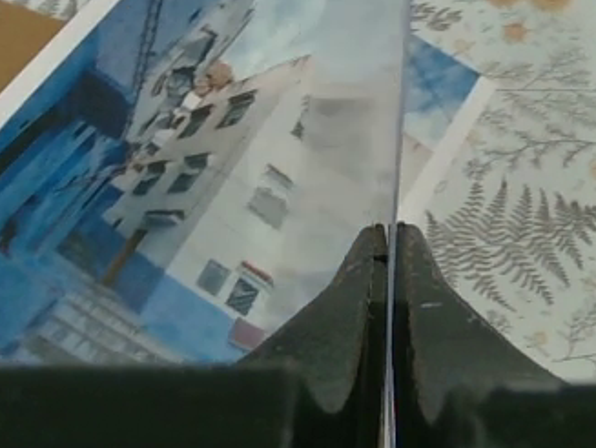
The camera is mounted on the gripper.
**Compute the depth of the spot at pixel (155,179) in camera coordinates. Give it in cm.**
It's about 52.4cm away.

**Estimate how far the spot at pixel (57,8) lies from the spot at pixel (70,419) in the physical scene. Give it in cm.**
About 57.3cm apart.

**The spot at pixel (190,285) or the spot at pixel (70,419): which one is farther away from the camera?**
The spot at pixel (190,285).

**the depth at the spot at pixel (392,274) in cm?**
Roughly 11.7cm from the viewpoint.

